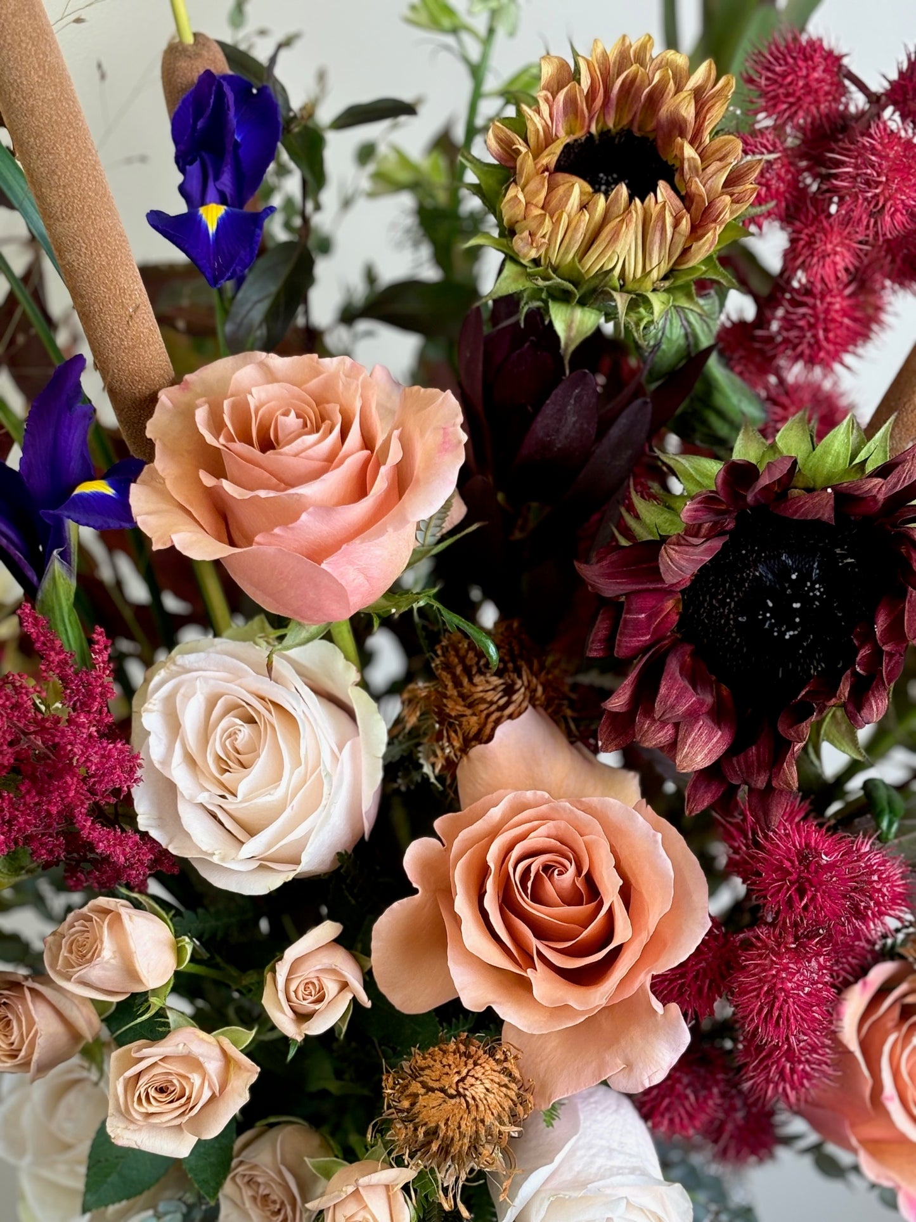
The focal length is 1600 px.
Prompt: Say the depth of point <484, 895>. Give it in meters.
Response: 0.416

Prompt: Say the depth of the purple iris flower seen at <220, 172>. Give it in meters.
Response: 0.432

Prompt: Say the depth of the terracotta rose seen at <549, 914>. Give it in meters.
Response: 0.416

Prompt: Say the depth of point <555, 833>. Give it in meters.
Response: 0.422

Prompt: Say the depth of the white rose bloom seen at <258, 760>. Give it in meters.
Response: 0.421

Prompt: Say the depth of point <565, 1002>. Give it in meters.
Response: 0.406

